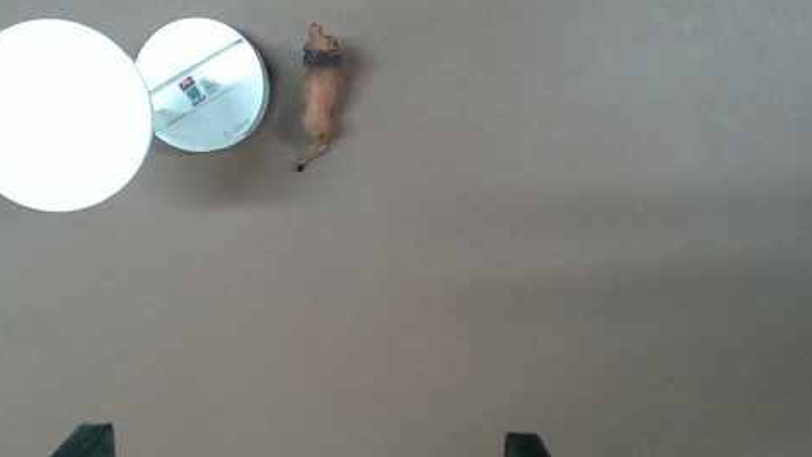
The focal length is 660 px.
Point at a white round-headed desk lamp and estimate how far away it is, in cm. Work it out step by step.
Location: (60, 115)
Endpoints: (111, 41), (111, 195)
Size in the image = 195 - 41 = 154 px
Real size: about 9.4 cm
Distance = focal length * real size / size in the image = 660 * 9.4 / 154 = 40.3 cm
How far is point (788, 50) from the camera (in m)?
0.607
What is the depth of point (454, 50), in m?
0.612
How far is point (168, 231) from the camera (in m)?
0.641
